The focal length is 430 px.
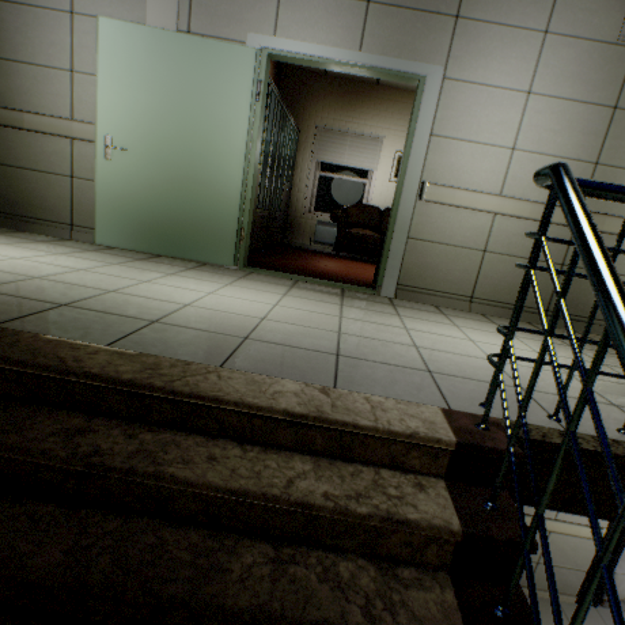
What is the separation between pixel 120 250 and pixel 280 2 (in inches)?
111

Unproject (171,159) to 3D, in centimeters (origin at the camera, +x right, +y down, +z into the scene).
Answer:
(-139, -148, 451)

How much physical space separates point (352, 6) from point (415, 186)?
1.68 meters

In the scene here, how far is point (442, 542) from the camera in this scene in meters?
1.33

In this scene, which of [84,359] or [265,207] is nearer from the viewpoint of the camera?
[84,359]

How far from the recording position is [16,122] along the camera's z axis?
4.67 meters

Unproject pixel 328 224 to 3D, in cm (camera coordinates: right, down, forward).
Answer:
(34, -181, 950)

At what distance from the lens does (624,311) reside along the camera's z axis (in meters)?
0.98

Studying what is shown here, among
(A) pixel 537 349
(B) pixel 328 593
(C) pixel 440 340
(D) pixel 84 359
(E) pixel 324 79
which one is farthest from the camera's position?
(E) pixel 324 79

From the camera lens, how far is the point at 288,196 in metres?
9.02

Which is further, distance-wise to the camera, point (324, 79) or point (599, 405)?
point (324, 79)

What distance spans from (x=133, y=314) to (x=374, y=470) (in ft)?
5.27

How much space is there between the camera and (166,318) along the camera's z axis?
2.46 meters

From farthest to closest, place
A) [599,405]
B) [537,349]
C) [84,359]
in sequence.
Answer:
[537,349] > [599,405] > [84,359]

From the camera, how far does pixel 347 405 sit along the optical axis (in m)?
1.67

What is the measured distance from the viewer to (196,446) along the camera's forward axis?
1.53m

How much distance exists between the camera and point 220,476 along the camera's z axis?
1.38 metres

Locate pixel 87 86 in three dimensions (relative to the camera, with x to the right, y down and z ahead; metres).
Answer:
(-2.22, -2.20, 4.60)

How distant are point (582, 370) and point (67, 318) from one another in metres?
2.19

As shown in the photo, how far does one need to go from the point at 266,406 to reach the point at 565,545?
18.2 feet

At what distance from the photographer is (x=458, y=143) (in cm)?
442

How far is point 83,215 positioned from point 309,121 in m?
5.71
